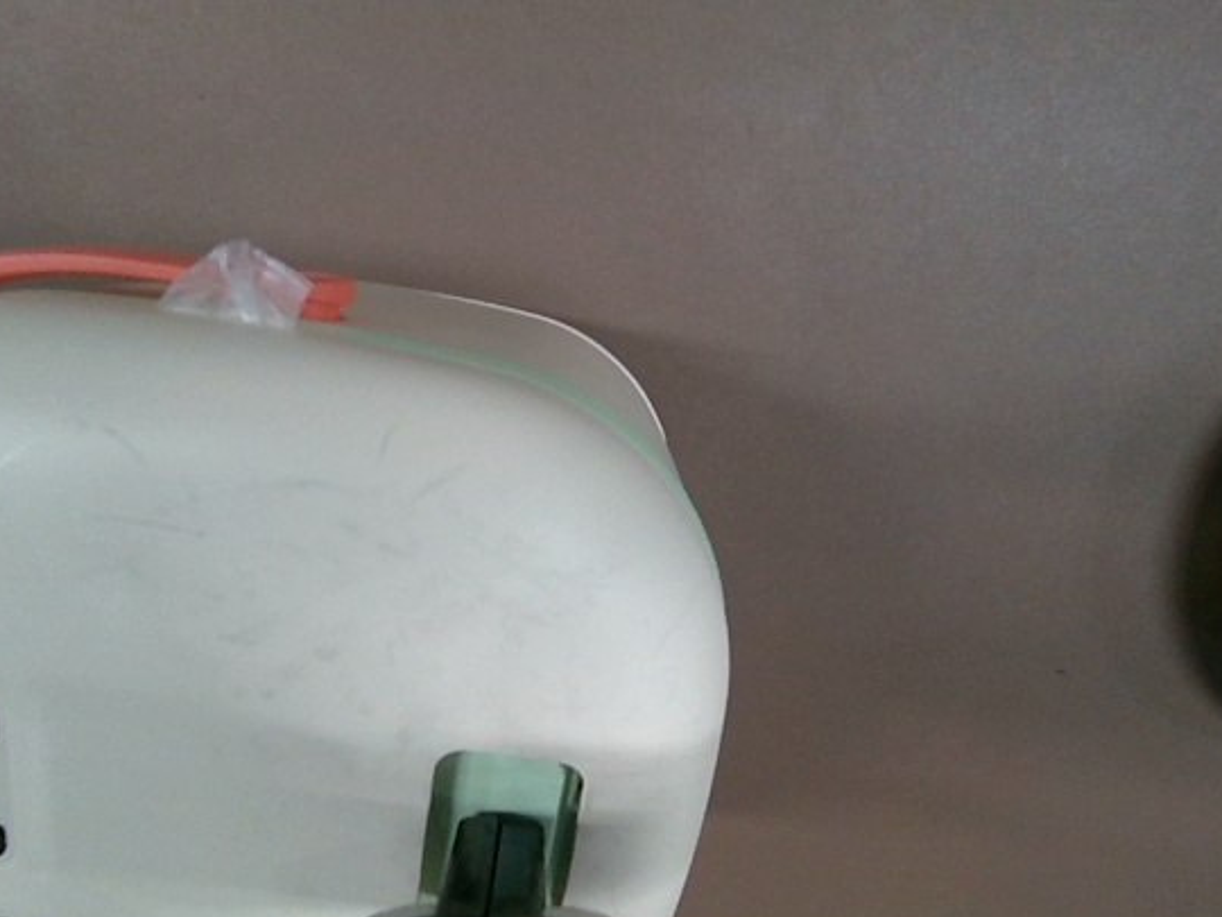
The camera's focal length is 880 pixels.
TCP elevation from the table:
18.1cm
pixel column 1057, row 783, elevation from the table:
0.0cm
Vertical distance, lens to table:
30.8cm
